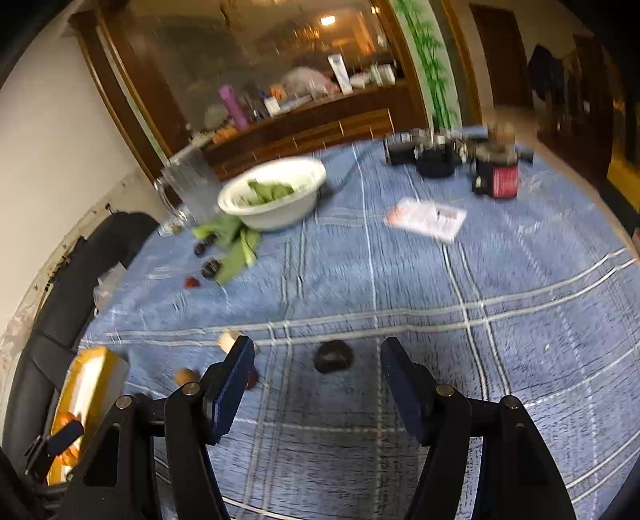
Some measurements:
Q1. Compared to pixel <354, 325>, how much farther from the lens is pixel <330, 169>?
1. 4.0 inches
2. 8.7 inches
3. 1.8 inches
A1. 2

Q2. Checking: how far is pixel <322, 483> from pixel <330, 169>?
1. 29.6 inches
2. 17.1 inches
3. 5.7 inches
4. 9.9 inches
A2. 2

Q3. how far away is pixel <123, 204> from the camera in this shot
1. 21.9 inches
2. 45.7 inches
3. 199.3 inches
4. 95.4 inches
A3. 2

